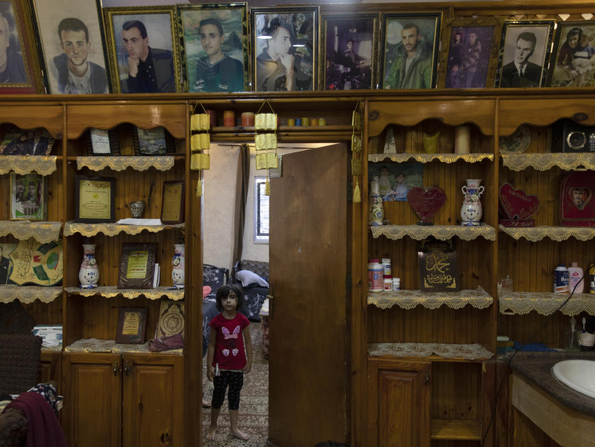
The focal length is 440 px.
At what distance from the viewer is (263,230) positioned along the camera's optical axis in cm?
699

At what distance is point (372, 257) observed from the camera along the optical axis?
2.90 metres

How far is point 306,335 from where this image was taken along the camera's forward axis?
9.85 ft

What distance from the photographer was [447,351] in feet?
8.80

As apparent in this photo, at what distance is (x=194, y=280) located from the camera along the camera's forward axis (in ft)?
9.17

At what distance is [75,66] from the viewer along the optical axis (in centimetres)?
277

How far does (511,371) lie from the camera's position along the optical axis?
2.48 meters

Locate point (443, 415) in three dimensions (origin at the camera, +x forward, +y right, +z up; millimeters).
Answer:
(2885, 949, -1251)

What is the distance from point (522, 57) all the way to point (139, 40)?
7.67 ft

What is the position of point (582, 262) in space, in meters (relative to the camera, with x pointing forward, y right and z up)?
(2.88, 1.84, -0.25)

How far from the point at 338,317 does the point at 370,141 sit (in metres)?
1.17

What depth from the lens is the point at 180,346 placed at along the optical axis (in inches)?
107

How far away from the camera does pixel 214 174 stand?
6860mm

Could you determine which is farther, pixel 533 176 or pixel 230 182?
pixel 230 182

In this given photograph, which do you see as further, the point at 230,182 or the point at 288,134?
the point at 230,182

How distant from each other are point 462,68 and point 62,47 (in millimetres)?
2499

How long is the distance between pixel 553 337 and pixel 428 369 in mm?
943

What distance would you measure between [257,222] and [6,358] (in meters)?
4.71

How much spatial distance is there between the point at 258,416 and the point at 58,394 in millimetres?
1577

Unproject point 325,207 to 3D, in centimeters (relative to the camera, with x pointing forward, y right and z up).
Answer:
(290, 18, 10)
